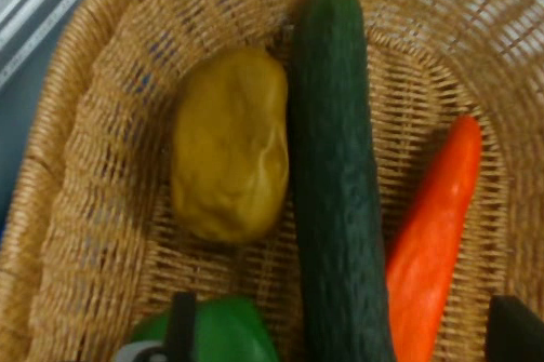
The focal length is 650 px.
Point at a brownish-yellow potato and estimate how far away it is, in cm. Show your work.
Location: (226, 148)
Endpoints: (229, 50), (229, 243)
Apparent size = 243 − 50 = 193 px
Real size ≈ 8.8 cm
Distance = focal length × real size / apparent size = 650 × 8.8 / 193 = 29.6 cm
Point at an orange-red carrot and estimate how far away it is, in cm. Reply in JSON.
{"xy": [436, 249], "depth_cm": 29.1}
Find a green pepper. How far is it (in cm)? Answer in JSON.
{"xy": [229, 342], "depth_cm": 24.7}
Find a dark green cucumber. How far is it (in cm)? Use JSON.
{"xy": [336, 208], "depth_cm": 26.4}
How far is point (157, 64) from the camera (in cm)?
33.3
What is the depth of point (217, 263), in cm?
31.8
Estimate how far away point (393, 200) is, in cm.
32.7
